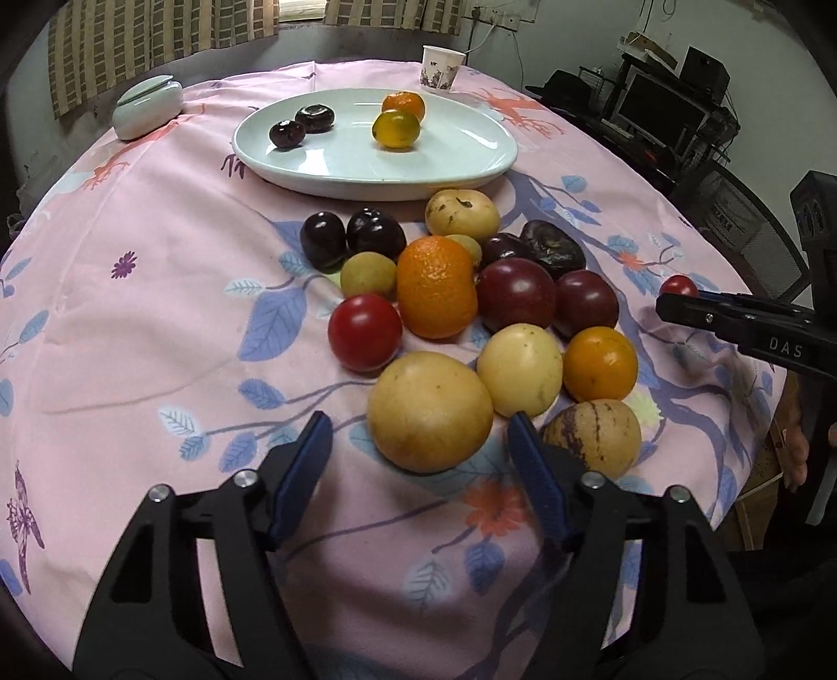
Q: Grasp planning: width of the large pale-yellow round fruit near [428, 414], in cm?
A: 4.3cm
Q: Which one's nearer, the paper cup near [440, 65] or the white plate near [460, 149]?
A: the white plate
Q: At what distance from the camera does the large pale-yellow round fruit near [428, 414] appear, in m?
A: 0.100m
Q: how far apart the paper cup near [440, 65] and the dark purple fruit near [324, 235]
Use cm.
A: 45.6cm
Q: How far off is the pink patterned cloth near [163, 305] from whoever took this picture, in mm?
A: 140mm
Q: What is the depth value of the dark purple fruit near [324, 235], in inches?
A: 6.1in
